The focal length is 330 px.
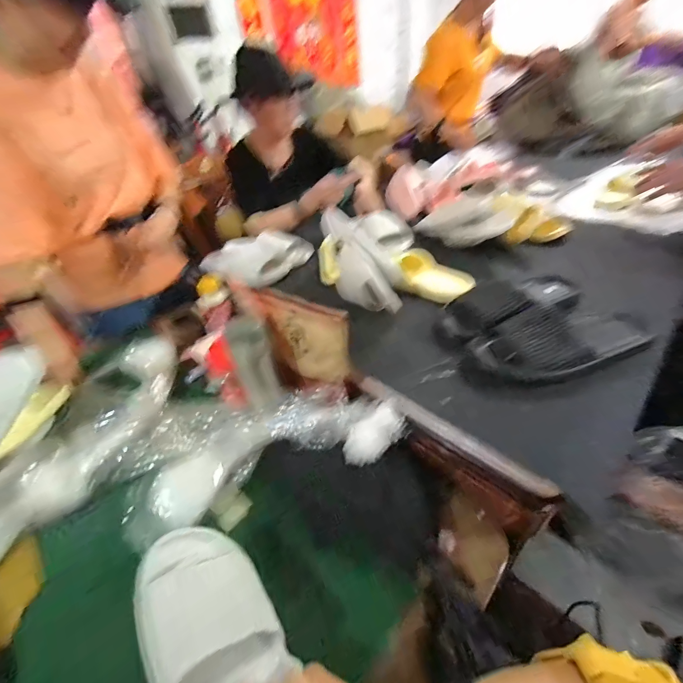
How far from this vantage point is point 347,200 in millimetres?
1022

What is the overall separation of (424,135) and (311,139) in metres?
0.586

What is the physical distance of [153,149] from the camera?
2.944 feet

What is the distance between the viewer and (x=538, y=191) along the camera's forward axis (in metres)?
0.991

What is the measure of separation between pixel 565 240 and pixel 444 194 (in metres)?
0.399

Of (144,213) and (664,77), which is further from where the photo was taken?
(664,77)

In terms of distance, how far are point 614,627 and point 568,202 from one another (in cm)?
105.2

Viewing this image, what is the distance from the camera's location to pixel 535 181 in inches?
40.44

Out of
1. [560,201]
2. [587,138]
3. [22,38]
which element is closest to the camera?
[22,38]

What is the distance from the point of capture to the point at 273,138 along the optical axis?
107.5 centimetres

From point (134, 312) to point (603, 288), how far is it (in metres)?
1.135

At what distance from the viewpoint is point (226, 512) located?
19.13 inches

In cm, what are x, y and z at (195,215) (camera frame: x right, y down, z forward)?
(-65.9, -56.7, 147.2)

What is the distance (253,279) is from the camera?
2.596 ft

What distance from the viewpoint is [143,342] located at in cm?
75.5

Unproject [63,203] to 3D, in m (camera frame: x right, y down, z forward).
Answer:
(-0.641, -0.316, 0.751)

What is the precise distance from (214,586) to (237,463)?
0.196m

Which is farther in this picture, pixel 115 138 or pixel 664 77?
pixel 664 77

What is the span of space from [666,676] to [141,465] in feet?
2.035

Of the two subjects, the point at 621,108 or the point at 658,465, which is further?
the point at 621,108

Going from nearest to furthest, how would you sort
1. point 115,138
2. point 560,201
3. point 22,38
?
point 22,38 → point 115,138 → point 560,201

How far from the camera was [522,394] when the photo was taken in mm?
479

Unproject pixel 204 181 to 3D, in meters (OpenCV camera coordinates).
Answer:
(-0.615, -0.720, 1.469)
